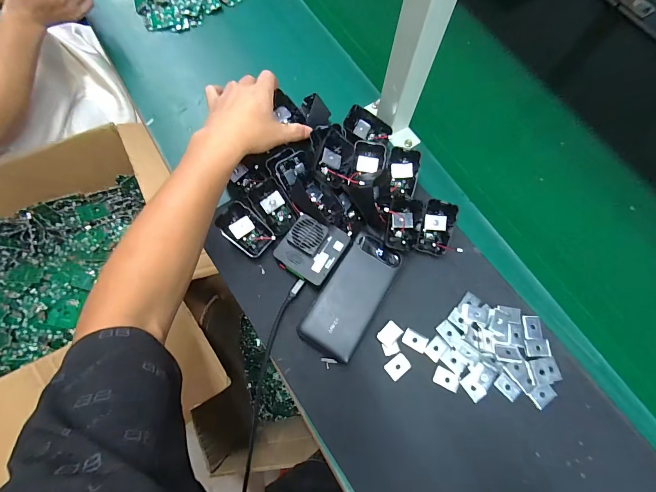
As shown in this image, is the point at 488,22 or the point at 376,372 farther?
the point at 488,22

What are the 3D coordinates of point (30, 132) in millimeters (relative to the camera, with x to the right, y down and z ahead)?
(-582, -222, 634)

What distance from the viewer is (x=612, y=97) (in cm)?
67.9

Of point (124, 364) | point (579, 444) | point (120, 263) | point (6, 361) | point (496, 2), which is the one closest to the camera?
point (124, 364)

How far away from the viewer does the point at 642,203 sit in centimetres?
47.3

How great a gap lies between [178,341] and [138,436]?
0.34 meters

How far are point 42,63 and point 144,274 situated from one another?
0.67 metres

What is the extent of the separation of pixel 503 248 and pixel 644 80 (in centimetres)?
52.5

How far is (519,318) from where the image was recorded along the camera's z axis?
0.41 metres

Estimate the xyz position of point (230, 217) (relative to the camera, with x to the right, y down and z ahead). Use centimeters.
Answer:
(-12.6, -3.6, 41.5)

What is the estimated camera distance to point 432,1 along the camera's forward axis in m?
0.31

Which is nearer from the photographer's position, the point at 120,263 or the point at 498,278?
the point at 120,263

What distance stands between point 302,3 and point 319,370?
0.61m

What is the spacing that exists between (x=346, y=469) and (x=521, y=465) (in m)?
0.20

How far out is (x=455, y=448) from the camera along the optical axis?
0.37 metres

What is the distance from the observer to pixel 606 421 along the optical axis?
14.72 inches

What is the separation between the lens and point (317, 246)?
392 mm

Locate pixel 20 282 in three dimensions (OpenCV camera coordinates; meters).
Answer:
(-0.606, 0.071, 0.639)

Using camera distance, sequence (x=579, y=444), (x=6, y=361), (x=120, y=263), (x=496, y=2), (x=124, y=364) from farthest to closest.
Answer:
(x=496, y=2)
(x=6, y=361)
(x=579, y=444)
(x=120, y=263)
(x=124, y=364)

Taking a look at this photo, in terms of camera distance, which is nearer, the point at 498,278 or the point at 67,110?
the point at 498,278

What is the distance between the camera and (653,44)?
0.59m

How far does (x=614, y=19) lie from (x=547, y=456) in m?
0.77

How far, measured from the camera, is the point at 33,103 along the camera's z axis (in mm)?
632
